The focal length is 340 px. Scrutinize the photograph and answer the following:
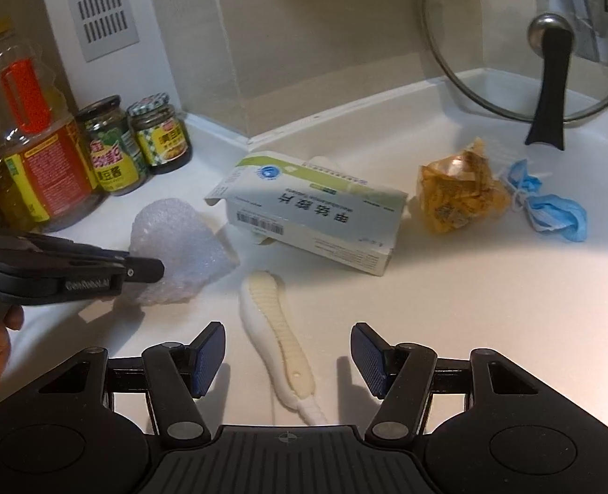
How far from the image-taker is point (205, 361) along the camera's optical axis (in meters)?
0.105

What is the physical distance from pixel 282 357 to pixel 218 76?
0.271 m

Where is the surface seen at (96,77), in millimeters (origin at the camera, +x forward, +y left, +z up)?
(379, 281, 235)

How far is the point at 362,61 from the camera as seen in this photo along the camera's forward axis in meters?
0.354

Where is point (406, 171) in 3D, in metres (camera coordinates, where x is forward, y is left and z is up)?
(0.350, -0.108, 0.079)

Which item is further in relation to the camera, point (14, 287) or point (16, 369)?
point (16, 369)

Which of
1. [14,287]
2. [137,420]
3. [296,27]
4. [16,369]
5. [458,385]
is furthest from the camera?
[296,27]

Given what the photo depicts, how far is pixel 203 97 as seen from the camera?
1.218 feet

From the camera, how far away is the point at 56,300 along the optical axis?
5.66 inches

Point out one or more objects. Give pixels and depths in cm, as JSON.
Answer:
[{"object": "white carton", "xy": [311, 212], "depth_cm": 24.3}, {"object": "white brush", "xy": [279, 343], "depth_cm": 20.1}, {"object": "oil bottle", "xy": [44, 165], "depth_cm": 32.4}]

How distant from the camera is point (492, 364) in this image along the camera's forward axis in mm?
79

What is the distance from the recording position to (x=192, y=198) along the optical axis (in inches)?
14.68

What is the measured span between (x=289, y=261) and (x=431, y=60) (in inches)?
14.26

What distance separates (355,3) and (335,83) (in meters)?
0.098

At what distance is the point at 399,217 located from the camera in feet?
0.806

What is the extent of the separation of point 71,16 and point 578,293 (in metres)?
0.619

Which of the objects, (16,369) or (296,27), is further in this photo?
(296,27)

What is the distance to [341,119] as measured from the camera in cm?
35.8
